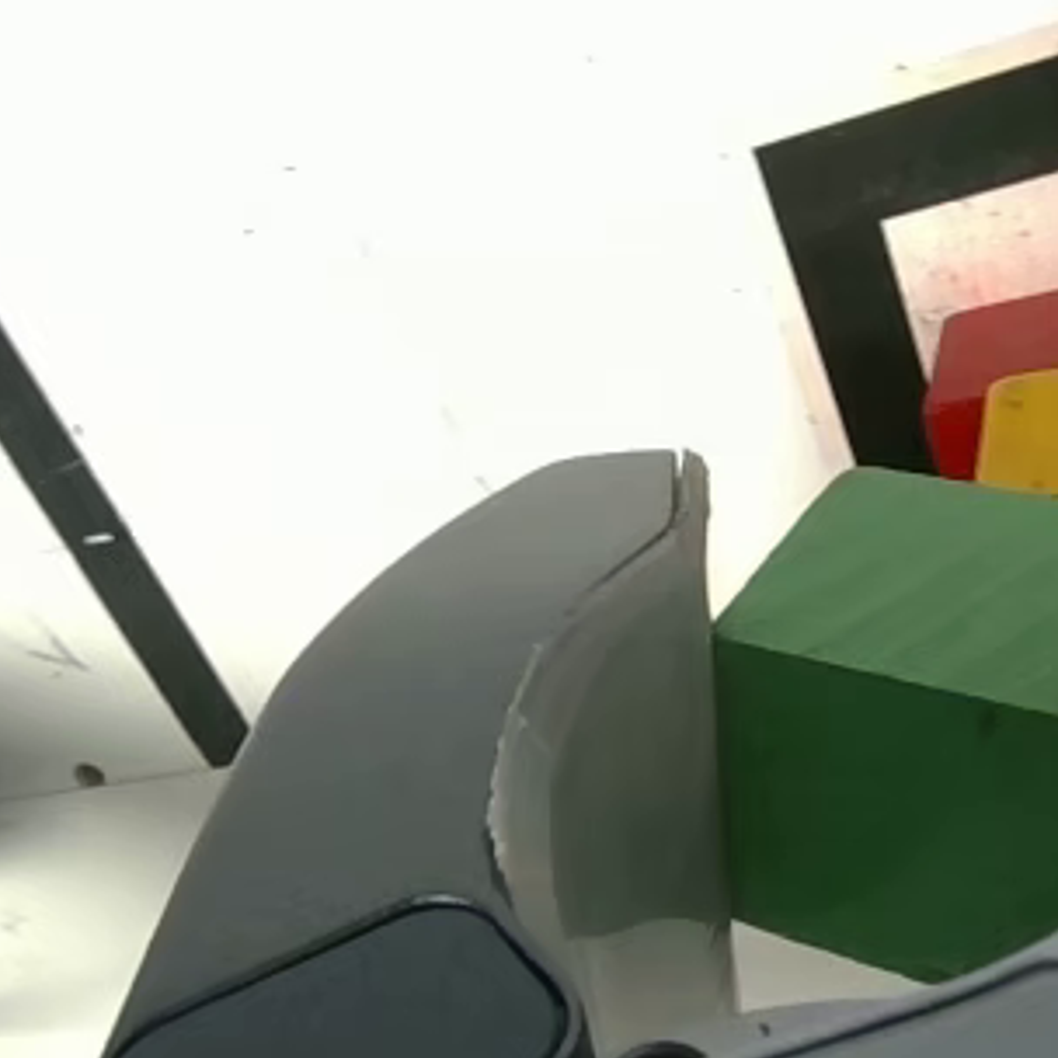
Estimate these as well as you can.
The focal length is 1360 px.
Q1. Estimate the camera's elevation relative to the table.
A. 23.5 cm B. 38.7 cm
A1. A.

